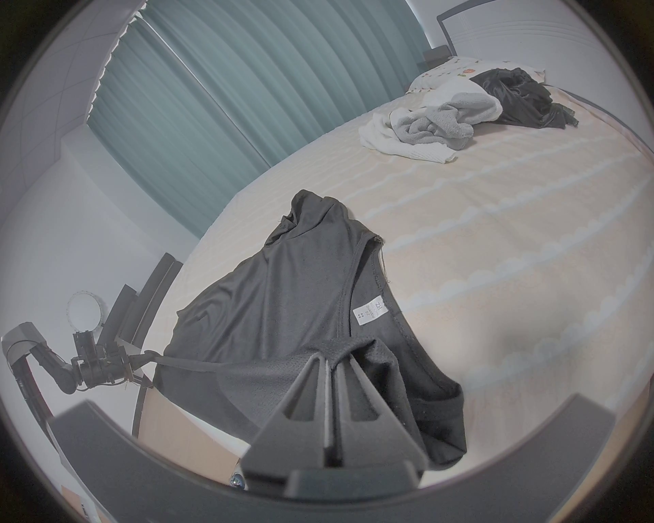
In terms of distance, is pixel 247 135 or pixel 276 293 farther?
pixel 247 135

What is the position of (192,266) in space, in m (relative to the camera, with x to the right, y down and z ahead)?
(-0.654, 0.027, 0.734)

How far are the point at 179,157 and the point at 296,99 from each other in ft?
4.537

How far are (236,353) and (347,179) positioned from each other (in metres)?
0.394

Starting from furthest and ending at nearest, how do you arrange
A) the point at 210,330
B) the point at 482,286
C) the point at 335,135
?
the point at 335,135 → the point at 210,330 → the point at 482,286

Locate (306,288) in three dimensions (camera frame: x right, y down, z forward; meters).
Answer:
(-0.027, 0.036, 0.228)

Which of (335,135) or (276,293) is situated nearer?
(276,293)

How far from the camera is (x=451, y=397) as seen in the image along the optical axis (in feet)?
0.289

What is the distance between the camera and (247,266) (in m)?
0.357

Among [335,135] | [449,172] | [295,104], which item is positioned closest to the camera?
[449,172]

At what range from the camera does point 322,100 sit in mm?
1093

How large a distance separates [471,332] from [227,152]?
2022 millimetres

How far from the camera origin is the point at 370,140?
0.383 meters

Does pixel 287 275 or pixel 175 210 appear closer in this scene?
pixel 287 275

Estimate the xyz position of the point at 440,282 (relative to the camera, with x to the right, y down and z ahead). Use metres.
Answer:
(0.106, 0.020, 0.147)

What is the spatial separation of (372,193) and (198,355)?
0.434 meters

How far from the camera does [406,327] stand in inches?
5.50

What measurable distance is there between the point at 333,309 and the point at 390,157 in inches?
13.43

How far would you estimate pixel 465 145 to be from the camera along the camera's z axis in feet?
0.785

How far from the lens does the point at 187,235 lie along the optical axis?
207.2cm

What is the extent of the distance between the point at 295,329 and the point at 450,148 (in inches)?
15.31

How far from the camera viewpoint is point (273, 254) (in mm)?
324

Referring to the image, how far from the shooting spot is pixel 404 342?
0.434 feet
